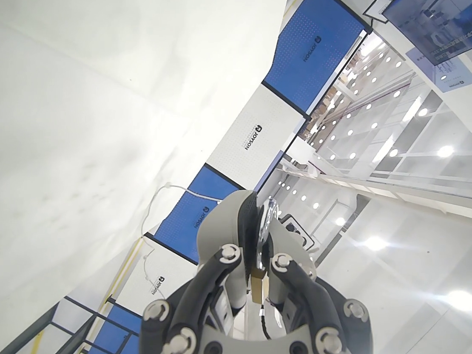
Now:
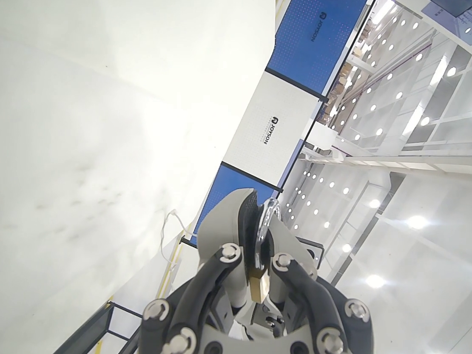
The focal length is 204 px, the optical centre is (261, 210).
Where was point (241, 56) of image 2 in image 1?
[242, 75]
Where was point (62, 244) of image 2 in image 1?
[52, 233]
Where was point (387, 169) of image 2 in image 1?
[355, 191]
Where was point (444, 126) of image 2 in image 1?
[410, 160]
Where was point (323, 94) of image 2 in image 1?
[307, 113]
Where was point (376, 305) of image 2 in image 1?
hidden
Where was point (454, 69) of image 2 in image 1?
[425, 110]
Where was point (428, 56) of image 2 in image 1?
[405, 95]
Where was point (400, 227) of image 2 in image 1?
[360, 246]
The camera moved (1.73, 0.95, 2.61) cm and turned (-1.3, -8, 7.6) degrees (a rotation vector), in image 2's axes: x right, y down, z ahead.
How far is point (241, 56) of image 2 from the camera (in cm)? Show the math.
Same point in image 1: (242, 75)
Lens distortion: too large to triangulate
Depth ≈ 34.6 cm
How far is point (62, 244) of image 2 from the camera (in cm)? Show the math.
Same point in image 1: (52, 233)
Lens distortion: too large to triangulate
Depth ≈ 16.5 cm
